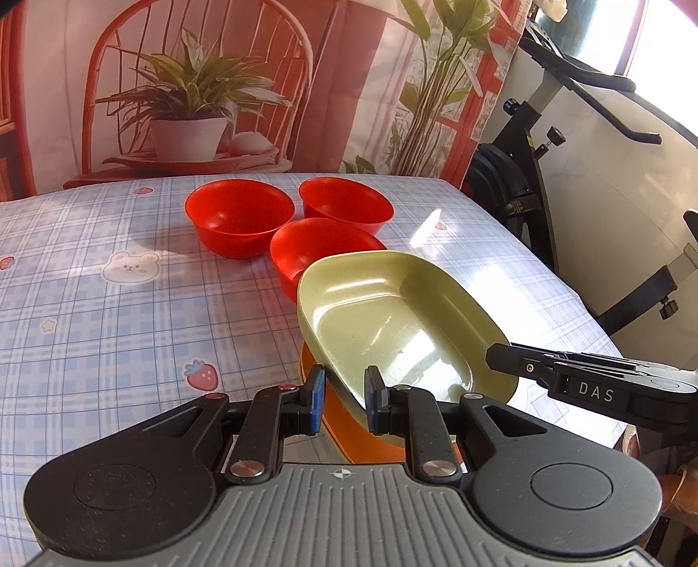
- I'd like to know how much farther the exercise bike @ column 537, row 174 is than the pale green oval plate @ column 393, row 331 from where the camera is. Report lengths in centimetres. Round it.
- ~52 cm.
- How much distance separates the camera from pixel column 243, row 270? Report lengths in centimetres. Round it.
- ~32 cm.
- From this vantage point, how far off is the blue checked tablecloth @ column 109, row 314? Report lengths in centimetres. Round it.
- ~24 cm.
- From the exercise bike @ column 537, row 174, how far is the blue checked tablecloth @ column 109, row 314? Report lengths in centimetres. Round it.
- ~96 cm.
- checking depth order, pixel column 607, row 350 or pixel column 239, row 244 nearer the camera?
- Pixel column 239, row 244.
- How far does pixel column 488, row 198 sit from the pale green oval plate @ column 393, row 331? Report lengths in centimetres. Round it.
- ~84 cm.
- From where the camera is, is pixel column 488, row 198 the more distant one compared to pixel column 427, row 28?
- Yes.
